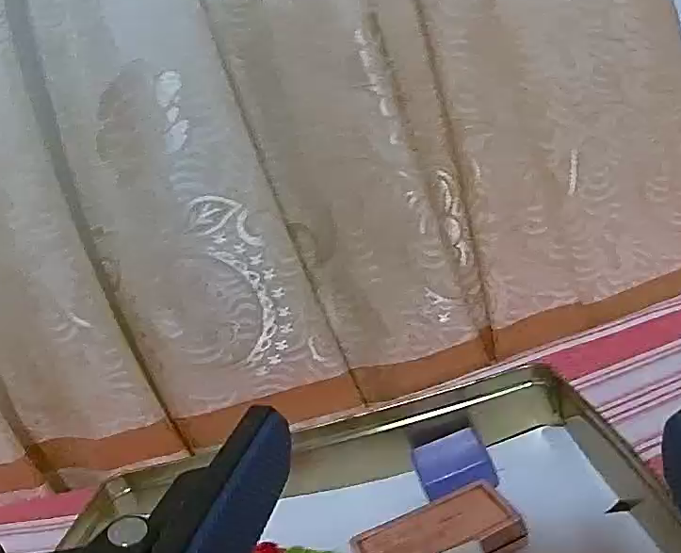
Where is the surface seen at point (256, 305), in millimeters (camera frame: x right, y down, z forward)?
(-65, 22, 440)

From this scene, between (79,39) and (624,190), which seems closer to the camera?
(79,39)

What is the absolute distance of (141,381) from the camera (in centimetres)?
45.3

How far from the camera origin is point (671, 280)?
0.459 metres

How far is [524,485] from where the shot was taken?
11.00 inches

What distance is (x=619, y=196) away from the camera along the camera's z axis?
43.5cm

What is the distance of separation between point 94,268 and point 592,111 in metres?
0.419

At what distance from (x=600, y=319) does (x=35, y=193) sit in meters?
0.479

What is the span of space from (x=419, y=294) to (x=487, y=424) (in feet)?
0.476

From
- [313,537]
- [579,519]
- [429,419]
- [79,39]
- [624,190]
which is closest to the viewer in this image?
[579,519]

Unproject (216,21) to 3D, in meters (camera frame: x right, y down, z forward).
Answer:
(-0.111, -0.205, 0.439)

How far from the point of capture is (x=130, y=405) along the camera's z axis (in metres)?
0.453

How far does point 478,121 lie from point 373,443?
237mm

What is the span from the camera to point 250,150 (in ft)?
1.355

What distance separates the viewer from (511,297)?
44.6cm

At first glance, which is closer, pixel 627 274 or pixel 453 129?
pixel 453 129

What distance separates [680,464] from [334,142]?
1.205ft

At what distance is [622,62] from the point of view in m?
0.400

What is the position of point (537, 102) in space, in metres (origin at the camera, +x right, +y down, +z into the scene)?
(0.147, -0.134, 0.409)

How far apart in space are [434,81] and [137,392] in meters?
0.339

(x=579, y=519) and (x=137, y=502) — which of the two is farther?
(x=137, y=502)

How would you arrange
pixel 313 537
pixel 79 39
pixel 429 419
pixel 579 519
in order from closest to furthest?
pixel 579 519 < pixel 313 537 < pixel 429 419 < pixel 79 39

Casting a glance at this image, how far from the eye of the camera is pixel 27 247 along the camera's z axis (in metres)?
0.413
